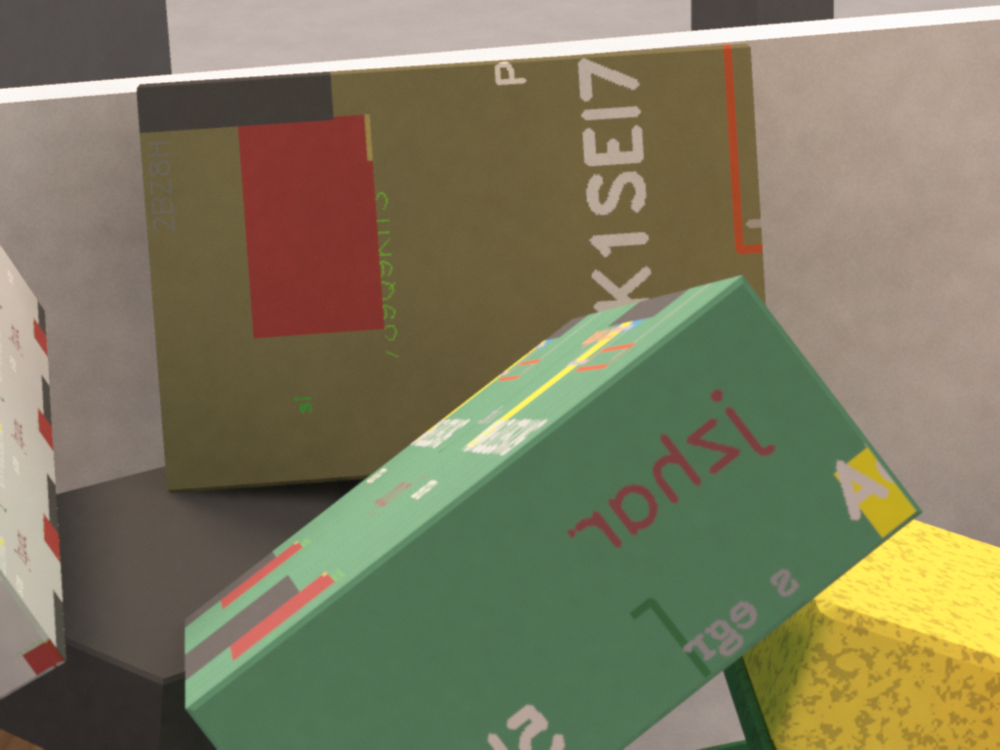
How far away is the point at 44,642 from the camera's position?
0.50 m

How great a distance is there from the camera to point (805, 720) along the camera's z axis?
52.0 centimetres

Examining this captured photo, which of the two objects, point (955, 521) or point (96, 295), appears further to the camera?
point (955, 521)

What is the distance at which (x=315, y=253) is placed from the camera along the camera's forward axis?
2.119ft

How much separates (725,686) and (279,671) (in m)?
0.40

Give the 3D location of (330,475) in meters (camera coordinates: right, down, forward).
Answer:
(-0.035, 0.021, 0.650)

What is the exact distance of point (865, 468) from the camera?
16.09 inches

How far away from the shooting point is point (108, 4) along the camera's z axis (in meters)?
2.38

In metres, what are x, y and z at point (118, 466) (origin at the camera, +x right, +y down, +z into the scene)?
(-0.091, 0.022, 0.749)

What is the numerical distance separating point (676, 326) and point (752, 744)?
0.481 ft

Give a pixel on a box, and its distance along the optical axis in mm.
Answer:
(557, 547), 404 mm

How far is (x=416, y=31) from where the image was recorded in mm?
3857

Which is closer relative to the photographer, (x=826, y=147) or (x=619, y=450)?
(x=619, y=450)

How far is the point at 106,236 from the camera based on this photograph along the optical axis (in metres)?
0.73

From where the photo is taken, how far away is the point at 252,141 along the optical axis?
2.109ft

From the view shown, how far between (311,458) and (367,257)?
4.3cm

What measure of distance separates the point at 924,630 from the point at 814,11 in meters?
3.25

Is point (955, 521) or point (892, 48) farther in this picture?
point (955, 521)
